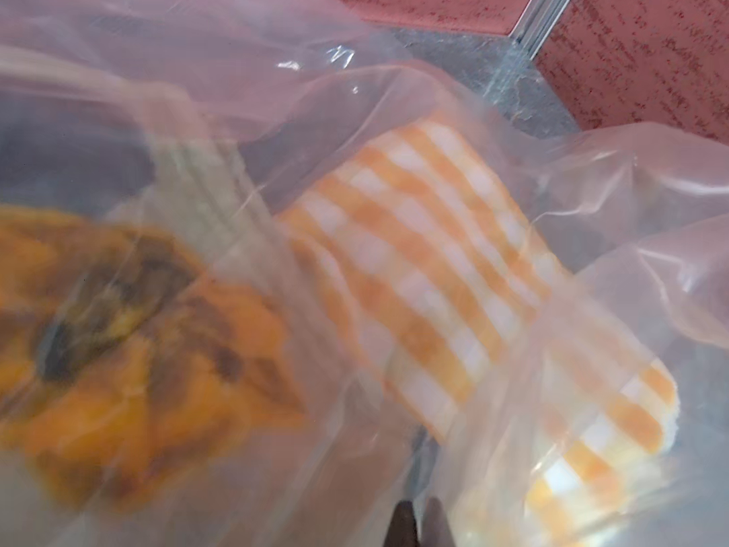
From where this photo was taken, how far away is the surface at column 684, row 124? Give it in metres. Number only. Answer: 0.481
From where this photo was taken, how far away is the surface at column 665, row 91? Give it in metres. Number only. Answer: 0.492
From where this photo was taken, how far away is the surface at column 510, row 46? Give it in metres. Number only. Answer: 0.559
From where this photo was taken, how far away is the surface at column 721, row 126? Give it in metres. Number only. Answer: 0.450
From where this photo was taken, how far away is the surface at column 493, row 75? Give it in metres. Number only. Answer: 0.513
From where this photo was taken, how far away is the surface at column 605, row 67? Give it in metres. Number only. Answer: 0.549
